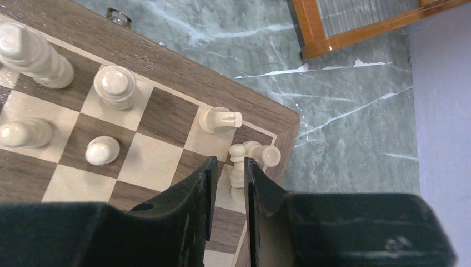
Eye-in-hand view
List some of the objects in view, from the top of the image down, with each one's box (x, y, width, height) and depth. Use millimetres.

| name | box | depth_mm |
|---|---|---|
| wooden chessboard | [0, 0, 299, 267] | 151 |
| wooden frame | [293, 0, 178, 59] | 193 |
| white chess rook | [0, 23, 74, 65] | 81 |
| white chess rook | [243, 141, 38, 26] | 148 |

